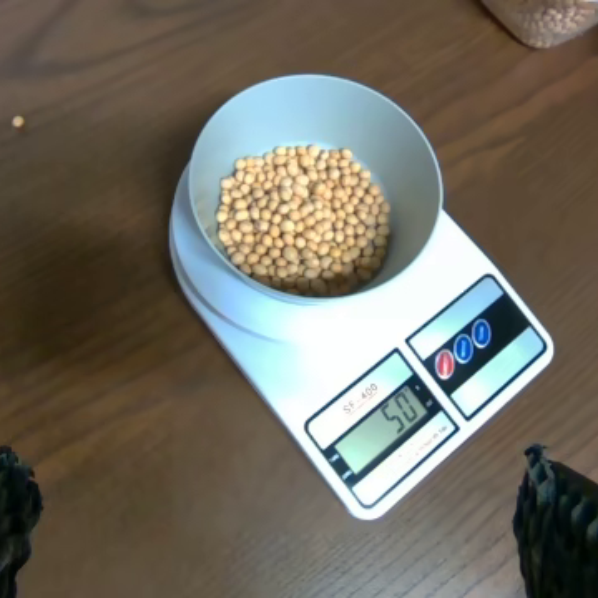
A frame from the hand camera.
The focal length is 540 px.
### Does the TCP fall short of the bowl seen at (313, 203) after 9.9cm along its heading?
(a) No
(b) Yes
b

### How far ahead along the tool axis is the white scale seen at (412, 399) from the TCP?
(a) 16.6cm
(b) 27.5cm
a

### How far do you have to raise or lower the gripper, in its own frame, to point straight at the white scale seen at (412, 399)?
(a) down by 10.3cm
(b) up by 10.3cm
a

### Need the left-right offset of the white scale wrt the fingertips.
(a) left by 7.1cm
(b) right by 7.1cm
b

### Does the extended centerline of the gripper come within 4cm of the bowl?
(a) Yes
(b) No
a

